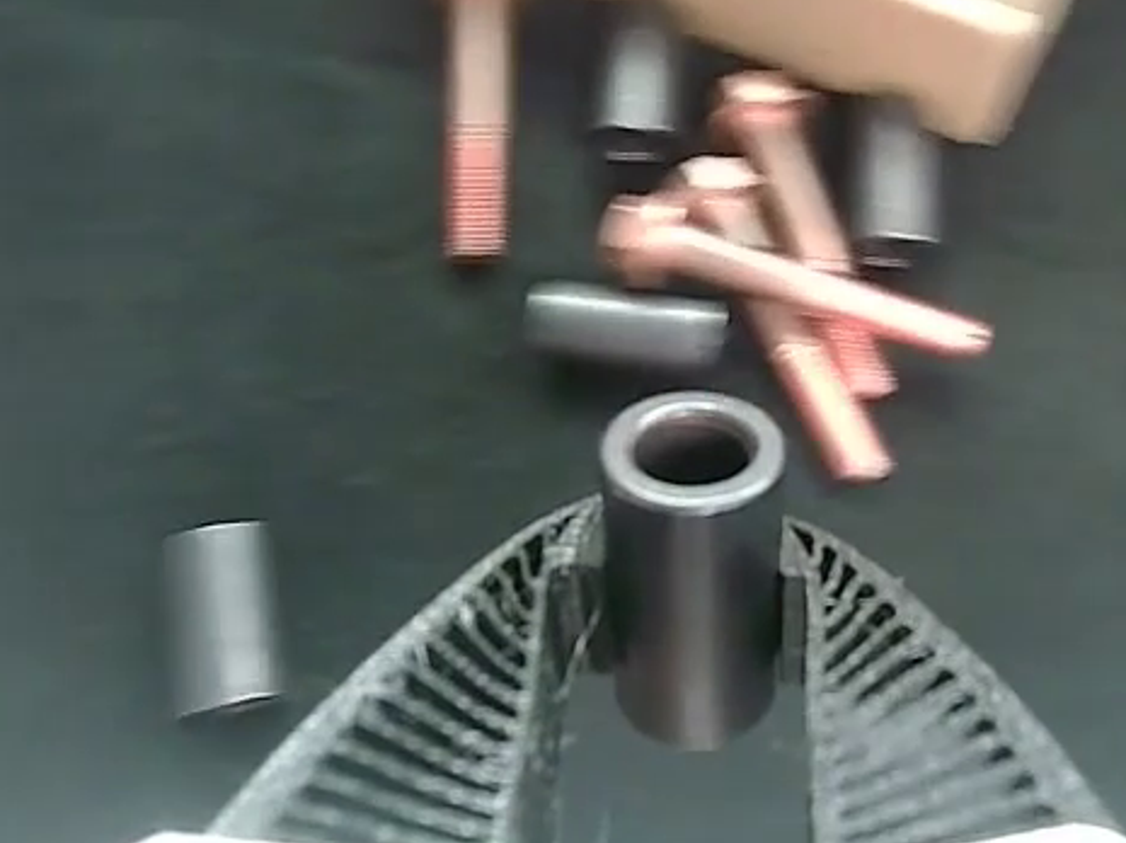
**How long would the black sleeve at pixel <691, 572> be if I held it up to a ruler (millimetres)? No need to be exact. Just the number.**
42

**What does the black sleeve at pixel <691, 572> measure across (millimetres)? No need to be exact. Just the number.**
19

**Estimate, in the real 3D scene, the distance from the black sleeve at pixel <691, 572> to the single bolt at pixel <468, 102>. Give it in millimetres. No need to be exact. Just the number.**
164

